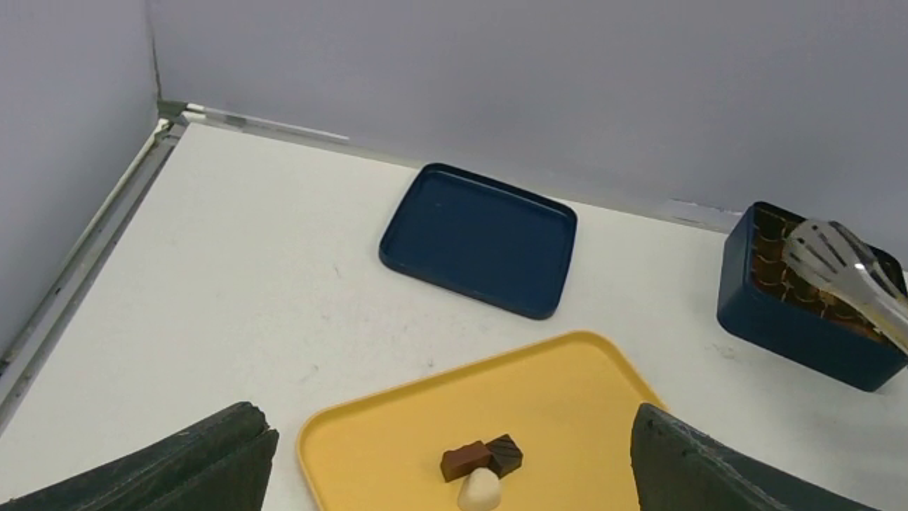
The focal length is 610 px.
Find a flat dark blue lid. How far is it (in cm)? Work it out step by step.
Pixel: (480, 237)
Endpoints: (397, 209), (568, 268)
Apparent size = √((568 - 397)² + (268 - 209)²) = 181 px
Physical size ≈ 19.1 cm
Distance from the camera = focal length × physical size / apparent size = 610 × 19.1 / 181 = 64.4 cm
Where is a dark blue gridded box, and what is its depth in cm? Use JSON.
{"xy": [800, 319], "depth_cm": 59.6}
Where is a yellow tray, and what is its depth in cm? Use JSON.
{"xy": [576, 421], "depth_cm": 51.8}
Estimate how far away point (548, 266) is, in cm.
64.1
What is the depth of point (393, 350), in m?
0.526
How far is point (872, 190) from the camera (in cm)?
73.1
